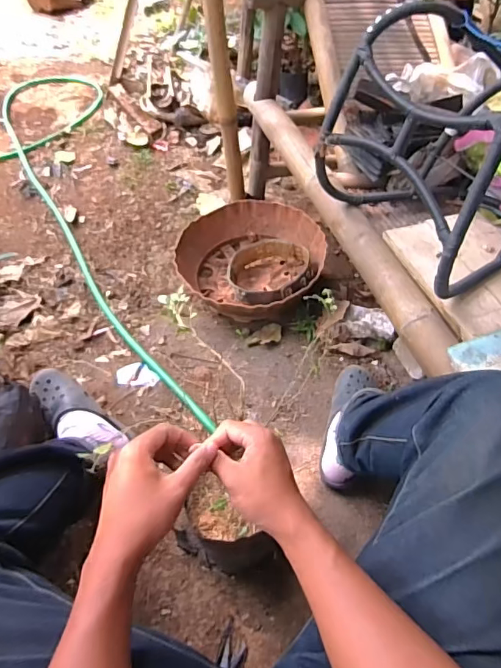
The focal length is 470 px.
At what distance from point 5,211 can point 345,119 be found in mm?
1168

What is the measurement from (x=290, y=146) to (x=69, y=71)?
1.895 metres

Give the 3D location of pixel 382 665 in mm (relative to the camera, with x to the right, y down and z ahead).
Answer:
(106, 264, 374)

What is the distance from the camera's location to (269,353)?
112.0cm

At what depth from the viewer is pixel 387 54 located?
1.132 meters

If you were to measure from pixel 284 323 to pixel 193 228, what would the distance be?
1.214ft

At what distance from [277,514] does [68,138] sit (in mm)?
1902

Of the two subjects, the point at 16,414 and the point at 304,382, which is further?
the point at 304,382

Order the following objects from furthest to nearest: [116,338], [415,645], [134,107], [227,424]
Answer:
[134,107], [116,338], [227,424], [415,645]

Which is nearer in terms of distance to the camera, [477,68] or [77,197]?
[477,68]

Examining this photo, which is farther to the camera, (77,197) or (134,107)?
(134,107)

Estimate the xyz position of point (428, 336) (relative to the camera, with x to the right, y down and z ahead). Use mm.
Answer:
(279, 4, 726)

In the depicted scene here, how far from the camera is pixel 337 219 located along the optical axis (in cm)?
93.4

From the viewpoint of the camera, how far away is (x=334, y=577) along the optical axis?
42.9 centimetres

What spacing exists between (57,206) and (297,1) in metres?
0.959

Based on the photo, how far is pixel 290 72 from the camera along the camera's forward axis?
6.547 ft

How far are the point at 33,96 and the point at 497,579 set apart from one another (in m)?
2.485

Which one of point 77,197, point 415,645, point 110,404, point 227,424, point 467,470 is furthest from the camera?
point 77,197

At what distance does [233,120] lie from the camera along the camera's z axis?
1.185 m

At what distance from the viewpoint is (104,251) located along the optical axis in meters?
1.458

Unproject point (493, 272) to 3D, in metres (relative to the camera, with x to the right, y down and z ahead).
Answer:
(0.433, -0.110, 0.816)

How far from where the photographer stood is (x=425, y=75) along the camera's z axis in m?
1.066

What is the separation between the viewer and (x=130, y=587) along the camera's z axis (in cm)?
42.5
